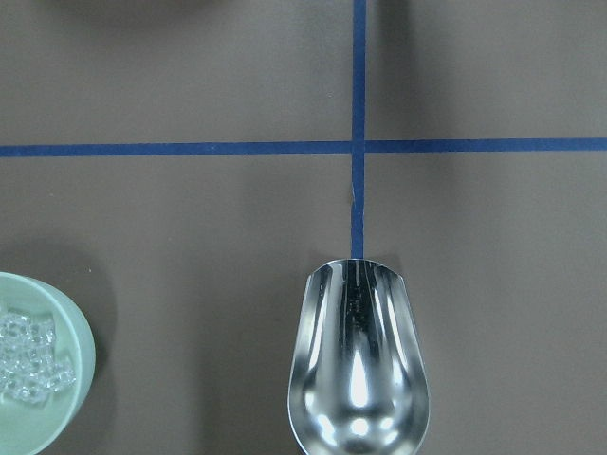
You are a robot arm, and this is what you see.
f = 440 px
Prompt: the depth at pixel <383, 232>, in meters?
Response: Approx. 0.346 m.

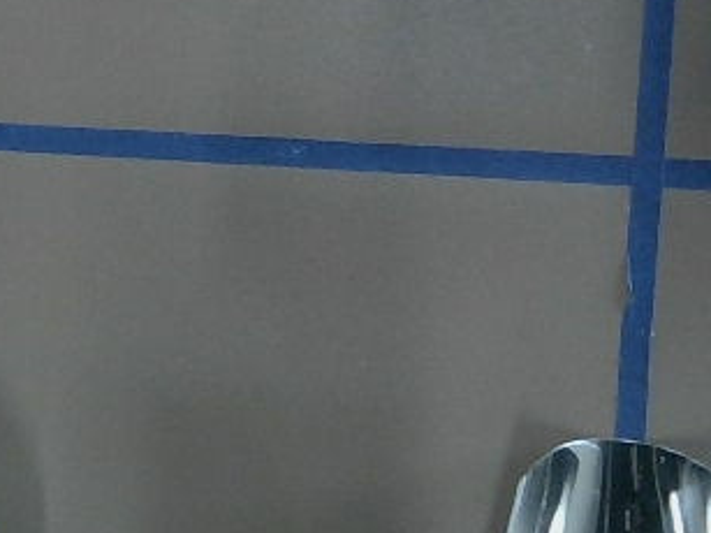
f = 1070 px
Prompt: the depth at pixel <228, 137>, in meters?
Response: Approx. 0.374 m.

